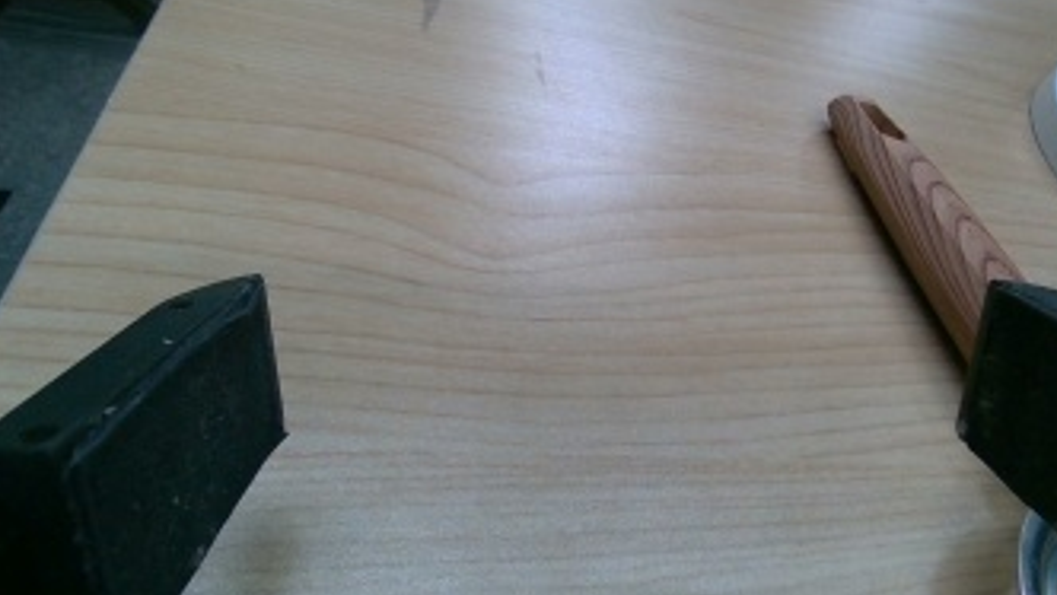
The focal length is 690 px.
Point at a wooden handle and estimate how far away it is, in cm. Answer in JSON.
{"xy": [953, 252], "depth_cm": 17.0}
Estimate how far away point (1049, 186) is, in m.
0.232
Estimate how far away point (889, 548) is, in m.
0.129
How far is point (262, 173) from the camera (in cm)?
15.4
